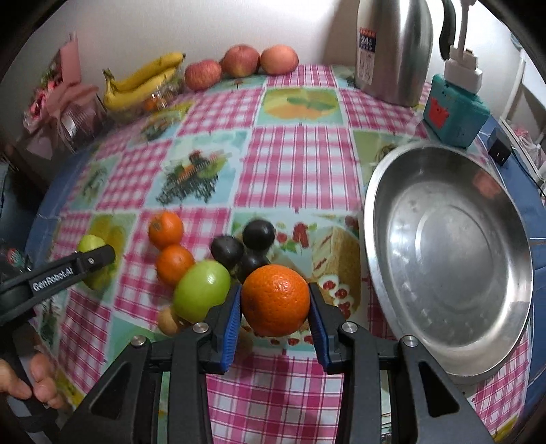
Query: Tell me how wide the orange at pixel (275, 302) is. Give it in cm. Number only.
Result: 3.5
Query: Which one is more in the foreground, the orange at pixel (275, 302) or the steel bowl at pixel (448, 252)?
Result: orange
